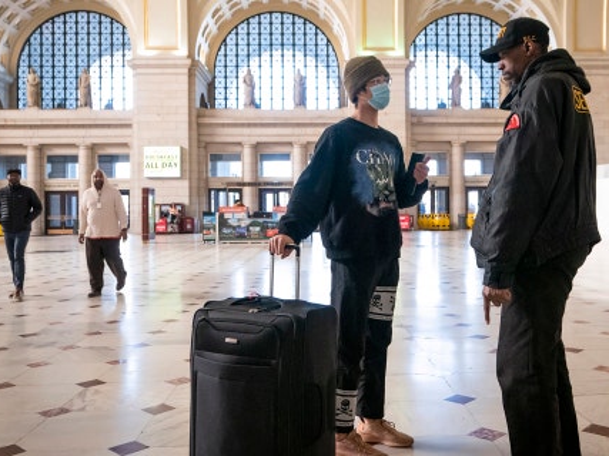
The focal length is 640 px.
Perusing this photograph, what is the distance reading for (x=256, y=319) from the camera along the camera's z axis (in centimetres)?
220

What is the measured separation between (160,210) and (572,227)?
3064cm

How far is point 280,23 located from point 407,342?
36.9 m

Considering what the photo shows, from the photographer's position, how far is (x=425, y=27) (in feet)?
129

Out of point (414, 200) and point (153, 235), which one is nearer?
point (414, 200)

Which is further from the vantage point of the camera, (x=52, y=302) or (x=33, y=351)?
(x=52, y=302)

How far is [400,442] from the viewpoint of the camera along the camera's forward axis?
3033mm

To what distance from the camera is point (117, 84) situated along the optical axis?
131 feet

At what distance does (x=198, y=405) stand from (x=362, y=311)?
88 centimetres

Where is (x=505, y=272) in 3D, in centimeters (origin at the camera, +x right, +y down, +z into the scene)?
(70, 16, 217)

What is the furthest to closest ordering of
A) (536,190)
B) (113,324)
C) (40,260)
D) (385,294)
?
(40,260) → (113,324) → (385,294) → (536,190)

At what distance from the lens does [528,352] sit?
2238mm

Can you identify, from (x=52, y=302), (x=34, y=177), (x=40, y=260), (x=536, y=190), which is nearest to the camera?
(x=536, y=190)

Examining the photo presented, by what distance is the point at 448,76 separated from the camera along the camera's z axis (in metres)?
39.1

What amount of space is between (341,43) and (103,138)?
14.8m

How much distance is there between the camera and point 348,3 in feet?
107

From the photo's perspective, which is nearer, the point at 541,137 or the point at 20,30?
the point at 541,137

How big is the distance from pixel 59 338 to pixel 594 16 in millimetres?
32907

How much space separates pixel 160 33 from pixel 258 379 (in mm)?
32688

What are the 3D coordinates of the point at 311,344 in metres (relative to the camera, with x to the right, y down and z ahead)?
(0.03, 0.41, 2.26)

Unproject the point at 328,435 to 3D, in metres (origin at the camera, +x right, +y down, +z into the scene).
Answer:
(0.09, 0.78, 2.39)

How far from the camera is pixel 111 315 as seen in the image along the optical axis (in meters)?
7.26

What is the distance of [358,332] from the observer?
9.43ft
